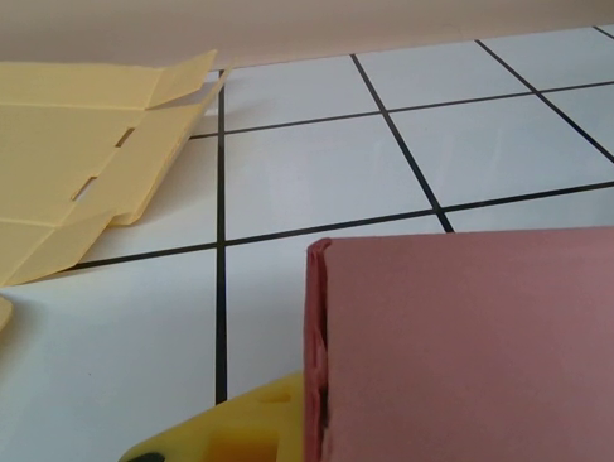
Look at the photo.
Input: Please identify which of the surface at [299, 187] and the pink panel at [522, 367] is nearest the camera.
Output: The pink panel at [522, 367]
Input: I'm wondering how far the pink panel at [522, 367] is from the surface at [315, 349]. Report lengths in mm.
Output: Roughly 26 millimetres
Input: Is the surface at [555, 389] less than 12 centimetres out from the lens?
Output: Yes
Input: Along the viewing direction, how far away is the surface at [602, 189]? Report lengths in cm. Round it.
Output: Roughly 23 centimetres
